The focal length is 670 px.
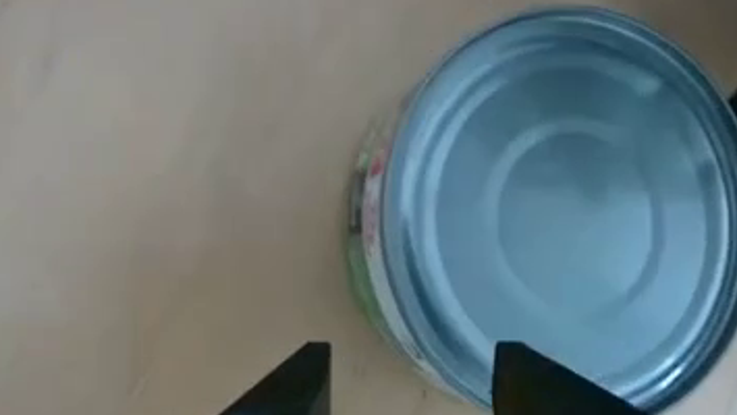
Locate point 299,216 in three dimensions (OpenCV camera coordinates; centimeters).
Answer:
(-1.5, 0.2, 14.7)

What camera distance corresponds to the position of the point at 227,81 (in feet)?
0.475

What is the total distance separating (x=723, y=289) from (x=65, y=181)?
135 mm

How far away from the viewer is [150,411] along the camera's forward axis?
0.435 ft

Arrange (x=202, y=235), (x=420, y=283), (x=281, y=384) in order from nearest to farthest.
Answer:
(x=281, y=384) < (x=420, y=283) < (x=202, y=235)

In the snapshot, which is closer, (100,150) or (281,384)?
(281,384)

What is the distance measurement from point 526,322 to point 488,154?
3.3cm

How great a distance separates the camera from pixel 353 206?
141 millimetres

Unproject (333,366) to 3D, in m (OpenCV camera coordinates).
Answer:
(-0.008, 0.035, 0.147)

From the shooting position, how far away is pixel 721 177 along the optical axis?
0.468 ft

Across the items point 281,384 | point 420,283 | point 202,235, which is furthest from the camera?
point 202,235

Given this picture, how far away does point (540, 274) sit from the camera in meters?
0.131

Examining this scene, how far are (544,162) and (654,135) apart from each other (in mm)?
25

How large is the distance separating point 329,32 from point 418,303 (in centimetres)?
6.9

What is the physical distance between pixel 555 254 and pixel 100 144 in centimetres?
9.4

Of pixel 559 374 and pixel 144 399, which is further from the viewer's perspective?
pixel 144 399

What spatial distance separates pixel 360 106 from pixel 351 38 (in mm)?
16

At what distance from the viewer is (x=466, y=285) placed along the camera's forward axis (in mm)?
124

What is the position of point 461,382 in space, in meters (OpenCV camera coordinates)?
(0.017, 0.032, 0.120)

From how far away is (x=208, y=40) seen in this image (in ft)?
0.473

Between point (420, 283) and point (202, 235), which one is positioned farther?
point (202, 235)

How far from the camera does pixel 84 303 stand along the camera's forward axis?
13.1cm

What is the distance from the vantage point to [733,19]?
0.636 ft
